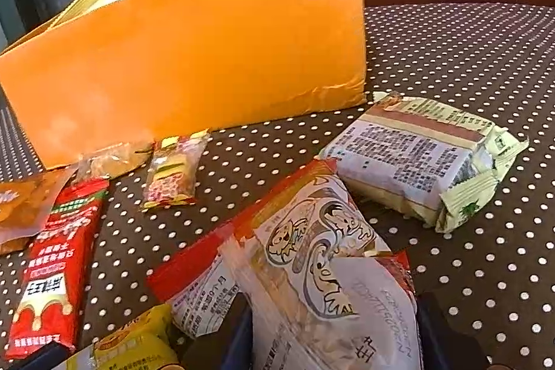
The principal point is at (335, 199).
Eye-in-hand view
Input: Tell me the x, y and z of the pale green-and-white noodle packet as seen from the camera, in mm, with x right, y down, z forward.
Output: [43, -21, 169]
